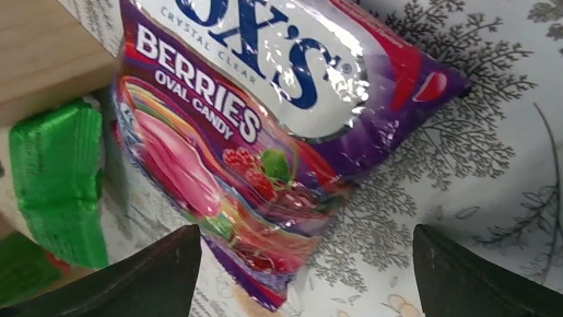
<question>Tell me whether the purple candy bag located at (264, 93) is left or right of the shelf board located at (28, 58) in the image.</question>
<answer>right</answer>
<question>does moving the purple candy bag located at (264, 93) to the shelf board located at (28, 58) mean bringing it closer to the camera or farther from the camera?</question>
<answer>farther</answer>
